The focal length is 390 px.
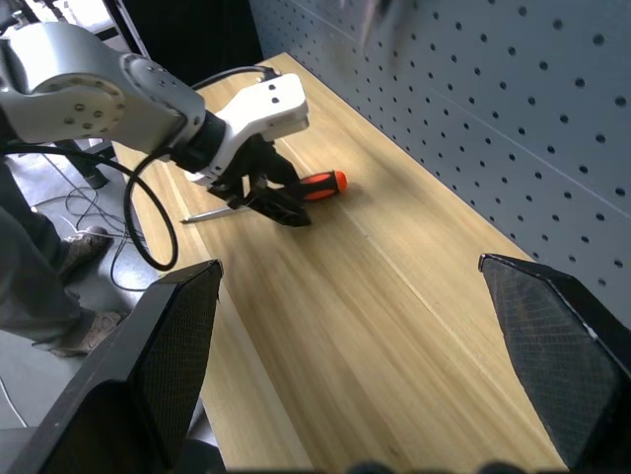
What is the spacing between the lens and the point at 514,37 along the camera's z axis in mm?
235

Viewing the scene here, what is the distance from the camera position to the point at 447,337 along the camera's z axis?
0.298m

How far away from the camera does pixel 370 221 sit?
376mm

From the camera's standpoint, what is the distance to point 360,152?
17.19 inches

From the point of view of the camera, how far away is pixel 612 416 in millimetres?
62

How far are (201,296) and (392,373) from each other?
234 millimetres

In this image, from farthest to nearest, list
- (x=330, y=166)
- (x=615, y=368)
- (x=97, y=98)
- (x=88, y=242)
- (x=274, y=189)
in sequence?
1. (x=88, y=242)
2. (x=330, y=166)
3. (x=274, y=189)
4. (x=97, y=98)
5. (x=615, y=368)

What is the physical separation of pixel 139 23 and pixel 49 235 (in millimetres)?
722

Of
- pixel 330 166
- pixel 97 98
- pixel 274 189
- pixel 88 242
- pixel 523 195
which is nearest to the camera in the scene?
pixel 97 98

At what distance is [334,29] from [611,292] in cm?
36.3

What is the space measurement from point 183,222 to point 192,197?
3.6 centimetres

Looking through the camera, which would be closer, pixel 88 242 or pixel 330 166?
pixel 330 166

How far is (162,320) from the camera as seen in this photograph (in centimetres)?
7.2

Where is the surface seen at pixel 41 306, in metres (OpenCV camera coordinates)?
(-0.623, 0.161, 0.894)

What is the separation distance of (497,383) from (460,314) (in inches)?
2.19

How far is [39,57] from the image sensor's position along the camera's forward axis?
220mm

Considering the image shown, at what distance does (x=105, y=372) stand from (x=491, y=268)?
9.0cm

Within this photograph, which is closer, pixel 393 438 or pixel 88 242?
pixel 393 438

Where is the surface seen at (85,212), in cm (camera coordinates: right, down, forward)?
(-82.8, -9.0, 142.2)

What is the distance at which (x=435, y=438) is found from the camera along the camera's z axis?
10.23 inches

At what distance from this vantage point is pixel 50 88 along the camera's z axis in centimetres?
22.2

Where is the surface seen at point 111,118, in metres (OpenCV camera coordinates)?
(-0.130, -0.078, 0.253)

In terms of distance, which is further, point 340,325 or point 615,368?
point 340,325
